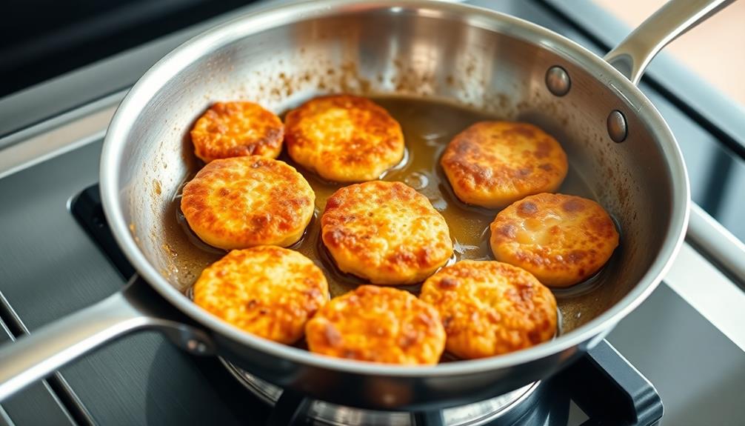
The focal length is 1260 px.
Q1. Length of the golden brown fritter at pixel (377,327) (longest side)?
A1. 0.063 m

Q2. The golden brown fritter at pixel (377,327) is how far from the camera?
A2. 0.581 m

